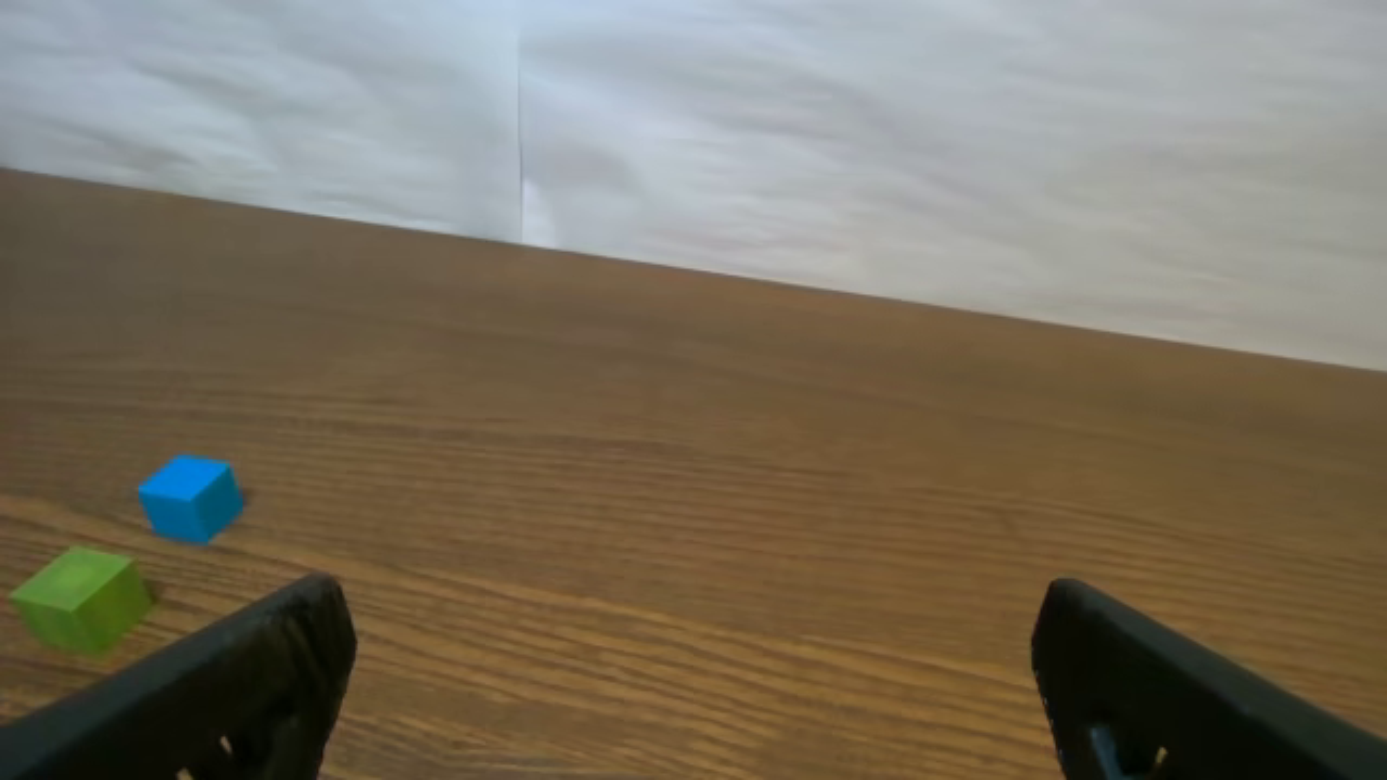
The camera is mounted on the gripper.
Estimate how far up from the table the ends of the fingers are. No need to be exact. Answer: 173 mm.
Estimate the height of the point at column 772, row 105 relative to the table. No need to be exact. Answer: 146 mm.
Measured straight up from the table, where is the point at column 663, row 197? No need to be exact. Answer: 61 mm.
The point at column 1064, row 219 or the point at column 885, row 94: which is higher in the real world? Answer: The point at column 885, row 94.
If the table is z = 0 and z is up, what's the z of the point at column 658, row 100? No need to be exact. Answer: 139 mm.
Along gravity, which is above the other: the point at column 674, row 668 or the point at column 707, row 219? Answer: The point at column 707, row 219.
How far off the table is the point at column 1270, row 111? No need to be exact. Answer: 188 mm.
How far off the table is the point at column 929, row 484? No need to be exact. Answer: 0 mm.
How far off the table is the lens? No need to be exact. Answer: 252 mm.
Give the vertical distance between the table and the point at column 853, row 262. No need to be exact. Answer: 28 mm.
